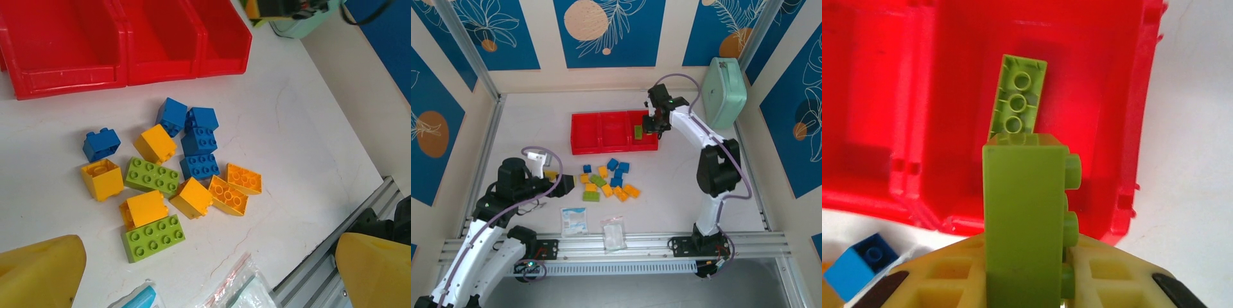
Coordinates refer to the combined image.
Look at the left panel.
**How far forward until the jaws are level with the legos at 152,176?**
19.0 centimeters

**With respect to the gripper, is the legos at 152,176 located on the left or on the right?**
left

